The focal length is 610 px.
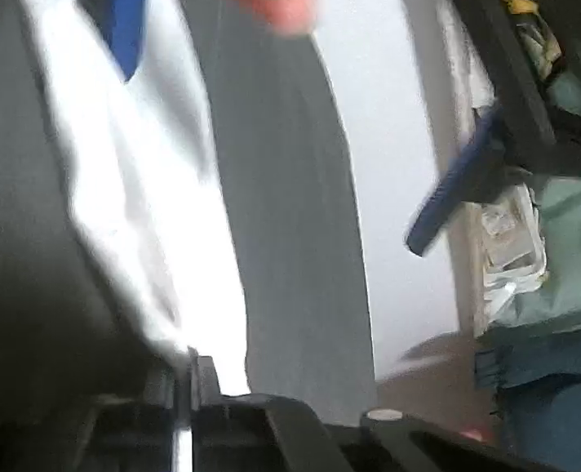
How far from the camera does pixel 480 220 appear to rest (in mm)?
1173

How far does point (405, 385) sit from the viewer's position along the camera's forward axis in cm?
140.2

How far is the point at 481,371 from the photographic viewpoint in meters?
1.152

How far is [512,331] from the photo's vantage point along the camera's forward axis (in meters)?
1.169

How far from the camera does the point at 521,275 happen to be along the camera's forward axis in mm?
1130

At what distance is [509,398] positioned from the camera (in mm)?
1130

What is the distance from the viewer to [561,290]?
113.3 cm

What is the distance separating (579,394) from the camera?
41.52 inches
